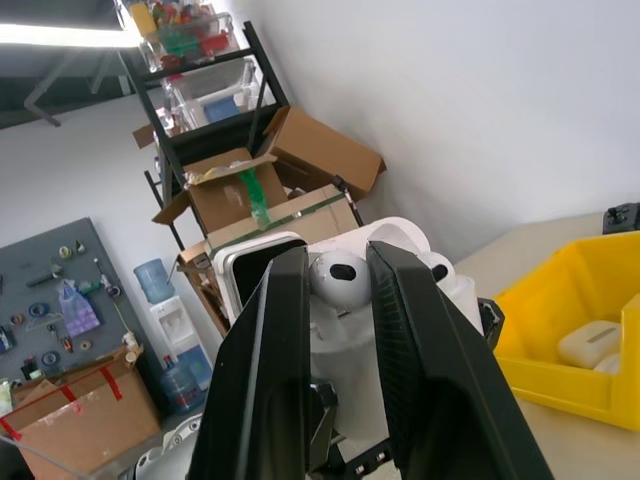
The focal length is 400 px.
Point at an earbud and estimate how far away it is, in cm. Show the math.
Pixel: (337, 271)
Edge pixels: (340, 250), (340, 309)
Size in pixels = 309 - 250 = 59 px
Actual size ≈ 1.4 cm
Distance = focal length * actual size / size in pixels = 400 * 1.4 / 59 = 9.5 cm
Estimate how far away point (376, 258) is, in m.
0.090
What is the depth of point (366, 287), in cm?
9.4
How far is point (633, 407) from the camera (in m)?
0.240
